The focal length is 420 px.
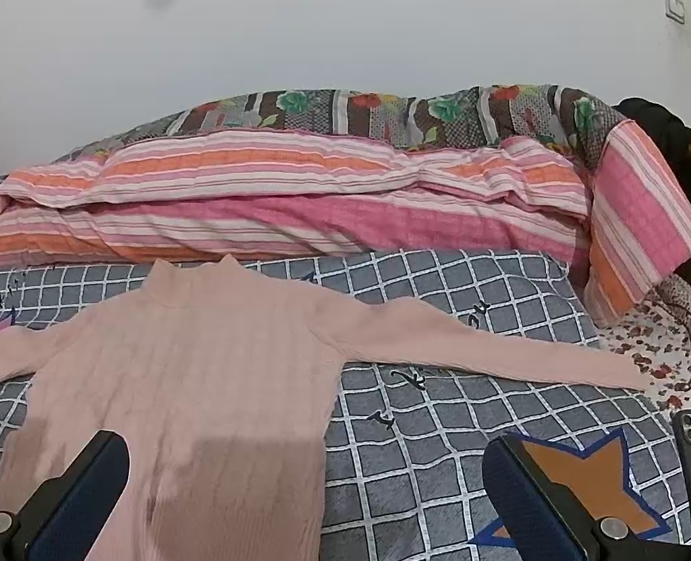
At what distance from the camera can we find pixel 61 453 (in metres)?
0.29

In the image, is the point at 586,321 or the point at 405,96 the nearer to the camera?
the point at 586,321

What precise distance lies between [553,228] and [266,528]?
1.926 ft

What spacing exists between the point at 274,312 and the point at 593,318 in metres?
0.46

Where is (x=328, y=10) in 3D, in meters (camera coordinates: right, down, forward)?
(-0.022, -0.577, 0.751)

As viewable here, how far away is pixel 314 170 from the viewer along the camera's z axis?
0.61 metres

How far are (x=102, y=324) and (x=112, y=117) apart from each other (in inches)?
24.88

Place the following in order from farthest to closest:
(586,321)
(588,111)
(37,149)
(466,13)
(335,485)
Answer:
1. (37,149)
2. (466,13)
3. (588,111)
4. (586,321)
5. (335,485)

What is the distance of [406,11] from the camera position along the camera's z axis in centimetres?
74.4

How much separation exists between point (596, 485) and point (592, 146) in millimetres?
516

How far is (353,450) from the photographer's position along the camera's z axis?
0.33 metres

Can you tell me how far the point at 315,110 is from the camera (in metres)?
0.70

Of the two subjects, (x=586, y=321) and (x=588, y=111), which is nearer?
(x=586, y=321)

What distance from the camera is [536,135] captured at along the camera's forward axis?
2.066 feet

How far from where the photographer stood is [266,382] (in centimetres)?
40.9

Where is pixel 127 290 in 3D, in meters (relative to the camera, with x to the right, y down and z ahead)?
(-0.330, 0.011, 0.570)

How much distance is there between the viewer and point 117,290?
1.867ft

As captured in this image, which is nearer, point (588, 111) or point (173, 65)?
point (588, 111)

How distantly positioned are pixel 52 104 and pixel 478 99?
3.328 feet

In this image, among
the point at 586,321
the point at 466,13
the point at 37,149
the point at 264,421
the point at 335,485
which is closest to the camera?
the point at 335,485

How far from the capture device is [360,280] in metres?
0.58

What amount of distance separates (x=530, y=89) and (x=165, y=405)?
2.406ft

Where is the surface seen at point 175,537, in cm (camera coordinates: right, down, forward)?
(-11.9, 18.3, 23.8)
